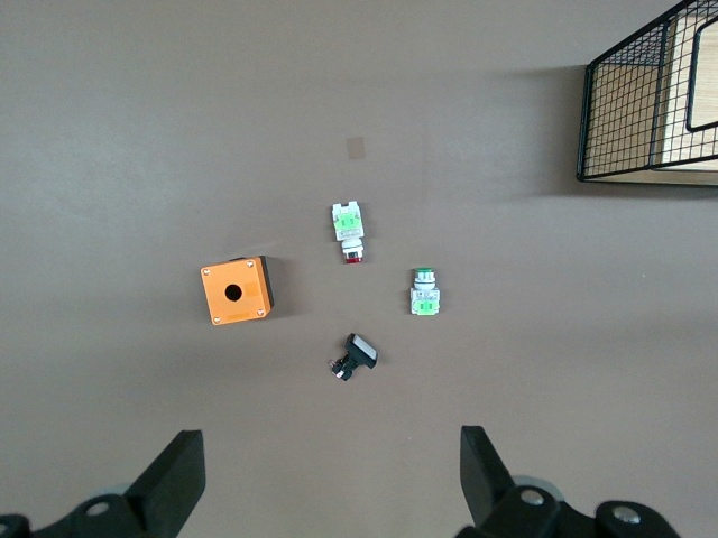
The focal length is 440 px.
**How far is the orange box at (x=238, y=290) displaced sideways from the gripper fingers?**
Left: 15.1 centimeters

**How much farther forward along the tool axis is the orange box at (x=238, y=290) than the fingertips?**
About 39.8 centimeters

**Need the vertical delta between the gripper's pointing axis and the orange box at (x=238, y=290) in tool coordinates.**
Up: 0.5 centimeters

